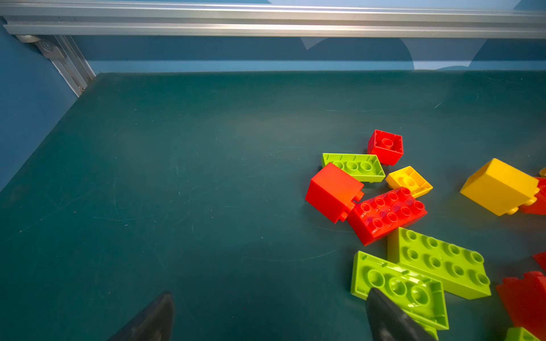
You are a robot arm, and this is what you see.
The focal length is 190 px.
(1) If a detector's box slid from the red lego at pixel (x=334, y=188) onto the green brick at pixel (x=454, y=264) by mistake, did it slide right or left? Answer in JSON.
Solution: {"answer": "right"}
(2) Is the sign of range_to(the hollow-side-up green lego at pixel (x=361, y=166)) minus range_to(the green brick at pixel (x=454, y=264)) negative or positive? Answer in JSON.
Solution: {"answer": "positive"}
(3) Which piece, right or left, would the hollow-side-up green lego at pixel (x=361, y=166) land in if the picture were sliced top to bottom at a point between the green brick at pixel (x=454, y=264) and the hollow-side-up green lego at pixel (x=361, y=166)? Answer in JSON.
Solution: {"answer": "left"}
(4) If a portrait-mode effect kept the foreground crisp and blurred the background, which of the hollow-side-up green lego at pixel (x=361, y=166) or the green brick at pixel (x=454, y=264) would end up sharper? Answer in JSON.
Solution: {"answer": "the green brick"}
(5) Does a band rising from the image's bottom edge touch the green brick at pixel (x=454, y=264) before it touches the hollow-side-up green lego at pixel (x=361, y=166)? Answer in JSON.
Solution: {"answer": "yes"}
